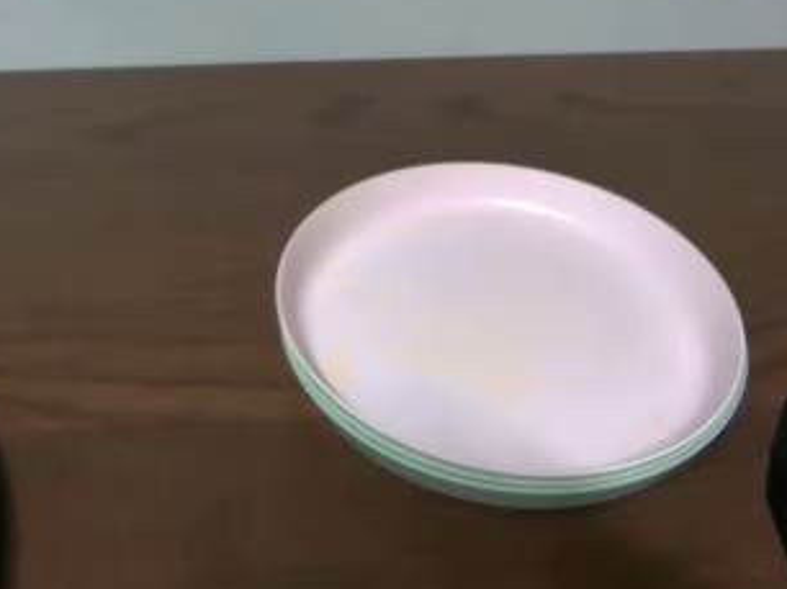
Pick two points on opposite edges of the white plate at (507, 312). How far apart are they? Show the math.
Actual size ≈ 18.2 cm
Edge pixels: (280, 264), (742, 379)
Size in the image = √((742 - 280)² + (379 - 264)²) = 476 px
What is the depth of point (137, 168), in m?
0.487
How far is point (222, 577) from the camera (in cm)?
26.6
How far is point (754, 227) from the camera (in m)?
0.423
